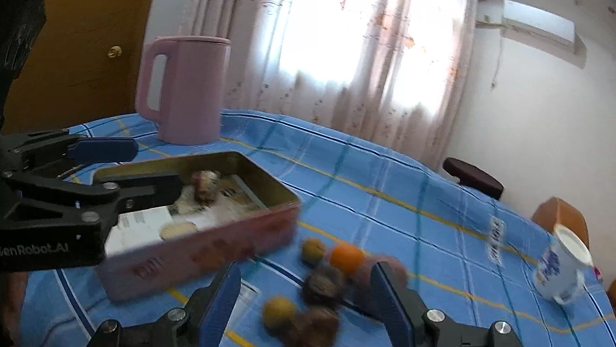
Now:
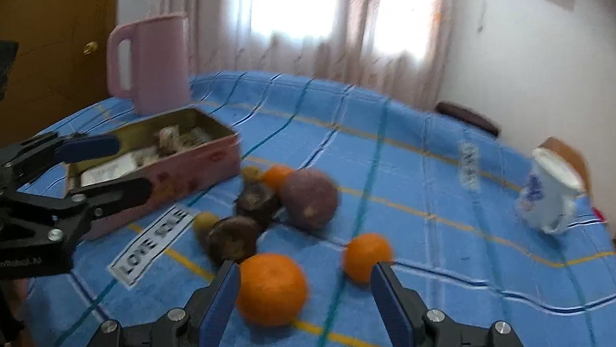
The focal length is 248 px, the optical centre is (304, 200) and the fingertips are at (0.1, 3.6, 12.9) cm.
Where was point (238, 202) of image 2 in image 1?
[309, 283]
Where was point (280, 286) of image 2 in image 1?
out of view
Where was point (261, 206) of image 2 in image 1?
[337, 293]
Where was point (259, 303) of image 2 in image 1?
out of view
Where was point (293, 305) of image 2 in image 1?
out of view
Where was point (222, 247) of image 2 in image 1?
[306, 341]
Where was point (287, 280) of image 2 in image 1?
out of view
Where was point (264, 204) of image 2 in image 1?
[339, 290]
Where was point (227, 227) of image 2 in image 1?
[315, 323]
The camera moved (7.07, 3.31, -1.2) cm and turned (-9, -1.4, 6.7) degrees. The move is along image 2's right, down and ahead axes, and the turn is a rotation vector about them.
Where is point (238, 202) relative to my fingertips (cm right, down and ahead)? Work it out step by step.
Same point in image 1: (309, 283)
Lens distortion: small
Without the rotation = (309, 283) rotated by (9, 1.4, -6.7) degrees = (322, 240)
Shift in x = 322 − 238 = 84 px
Pixels from centre = 322 − 304 = 18 px
Depth = (focal length × move right − pixels from centre × move ahead) ÷ shift = (248 × 7.07 − 18 × (-1.2)) ÷ 84 = (1753.36 − (-21.6)) ÷ 84 = 1774.96 ÷ 84 = 21.1 cm
Right of the camera = (x − centre x) × depth ÷ focal length = (238 − 304) × 21.1 ÷ 248 = -5.6 cm
Down from the camera = (y − centre y) × depth ÷ focal length = (202 − 200) × 21.1 ÷ 248 = 0.2 cm
From the fingertips = (right, down, depth) − fingertips = (-5.6, 0.2, 21.1) − (0.1, 3.6, 12.9) = (-5.7, -3.4, 8.2) cm
Between the fingers? no
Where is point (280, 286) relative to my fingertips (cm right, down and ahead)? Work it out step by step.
Same point in image 1: out of view, so can't triangulate
Depth ≈ 13.1 cm
Right of the camera ≈ -1.3 cm
Down from the camera ≈ 4.8 cm
From the fingertips = (right, down, depth) − fingertips = (-1.3, 4.8, 13.1) − (0.1, 3.6, 12.9) = (-1.4, 1.2, 0.2) cm
Between the fingers? maybe
